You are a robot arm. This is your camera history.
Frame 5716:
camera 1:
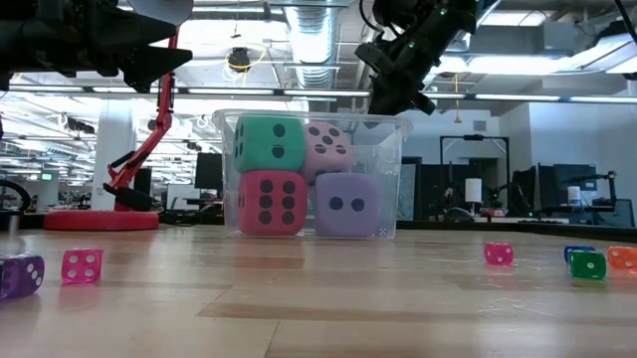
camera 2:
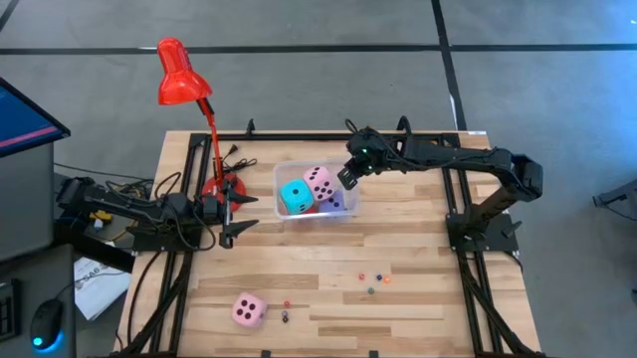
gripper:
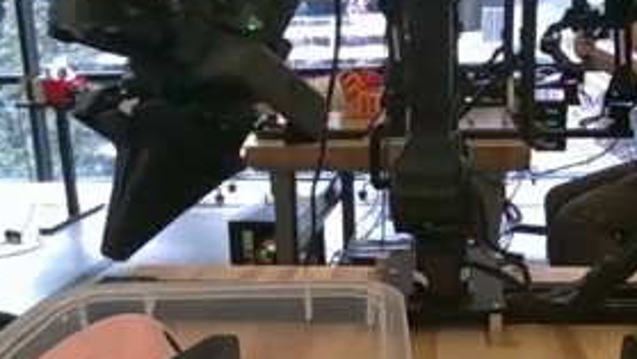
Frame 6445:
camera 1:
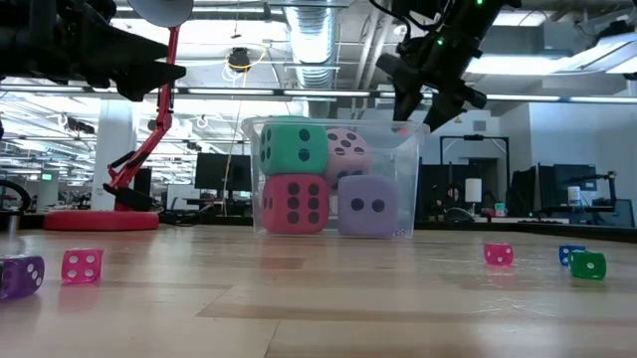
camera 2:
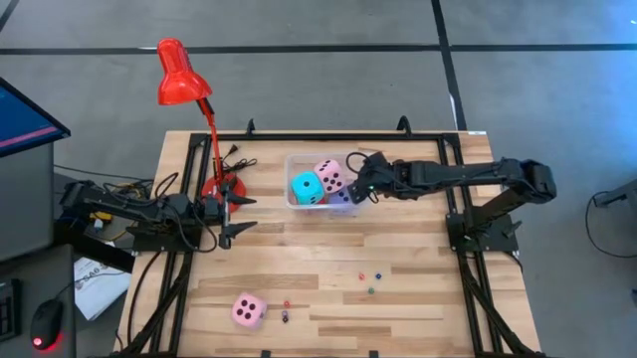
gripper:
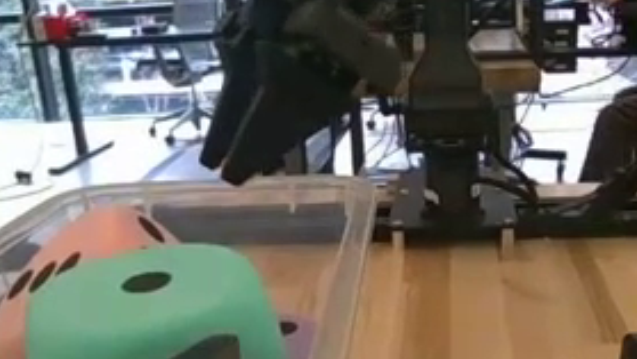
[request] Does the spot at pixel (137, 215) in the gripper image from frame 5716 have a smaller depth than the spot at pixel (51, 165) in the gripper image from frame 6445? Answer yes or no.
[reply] Yes
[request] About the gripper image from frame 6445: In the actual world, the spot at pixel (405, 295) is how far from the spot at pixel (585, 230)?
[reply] 0.22 m
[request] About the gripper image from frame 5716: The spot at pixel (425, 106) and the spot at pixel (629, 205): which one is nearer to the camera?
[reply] The spot at pixel (425, 106)
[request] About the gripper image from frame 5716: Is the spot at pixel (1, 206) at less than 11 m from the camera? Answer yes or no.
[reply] Yes
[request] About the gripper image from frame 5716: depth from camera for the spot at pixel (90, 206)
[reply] 4.60 m
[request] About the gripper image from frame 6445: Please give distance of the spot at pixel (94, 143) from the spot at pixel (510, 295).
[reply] 4.20 m
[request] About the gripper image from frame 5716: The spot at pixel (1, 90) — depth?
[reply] 4.65 m
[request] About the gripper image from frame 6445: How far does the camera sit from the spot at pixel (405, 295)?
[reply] 0.62 m
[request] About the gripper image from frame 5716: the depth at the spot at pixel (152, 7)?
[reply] 0.36 m
